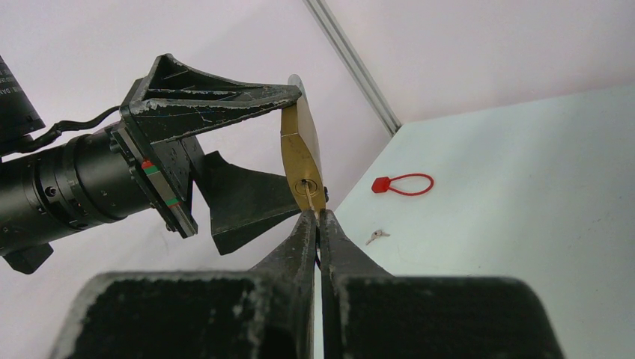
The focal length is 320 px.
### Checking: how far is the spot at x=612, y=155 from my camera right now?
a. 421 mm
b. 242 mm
a.

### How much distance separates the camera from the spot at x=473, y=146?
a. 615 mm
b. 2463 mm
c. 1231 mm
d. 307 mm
a.

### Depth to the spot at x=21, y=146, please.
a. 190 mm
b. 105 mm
a.

